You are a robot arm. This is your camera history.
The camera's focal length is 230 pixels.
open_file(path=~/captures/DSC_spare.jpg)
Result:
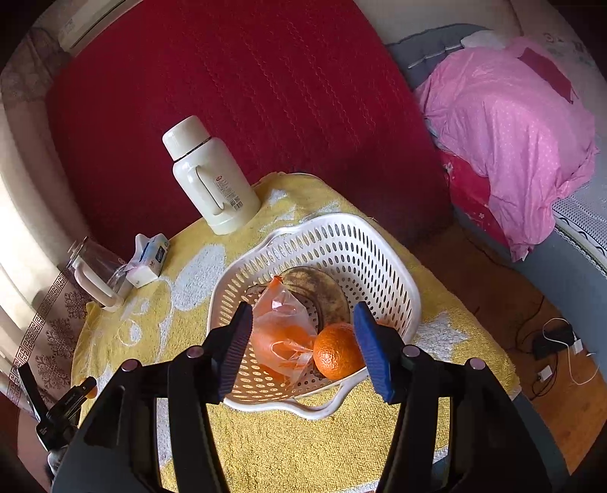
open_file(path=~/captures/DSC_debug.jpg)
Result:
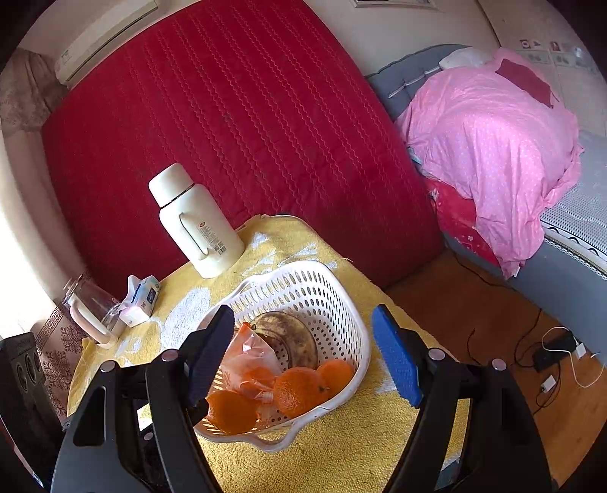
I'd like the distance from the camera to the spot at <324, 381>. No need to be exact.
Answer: approx. 143 mm
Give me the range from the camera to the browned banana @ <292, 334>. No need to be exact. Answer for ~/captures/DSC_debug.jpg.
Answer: approx. 221 mm
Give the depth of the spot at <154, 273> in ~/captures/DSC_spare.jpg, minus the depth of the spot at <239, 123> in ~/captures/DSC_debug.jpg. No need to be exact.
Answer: -426 mm
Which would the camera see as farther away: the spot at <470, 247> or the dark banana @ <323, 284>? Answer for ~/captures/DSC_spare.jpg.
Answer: the spot at <470, 247>
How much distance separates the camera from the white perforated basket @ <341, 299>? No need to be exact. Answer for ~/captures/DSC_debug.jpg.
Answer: approx. 182 mm
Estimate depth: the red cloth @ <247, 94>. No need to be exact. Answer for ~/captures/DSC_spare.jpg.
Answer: approx. 795 mm
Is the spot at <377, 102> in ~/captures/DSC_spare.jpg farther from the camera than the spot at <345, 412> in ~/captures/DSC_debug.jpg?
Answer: yep
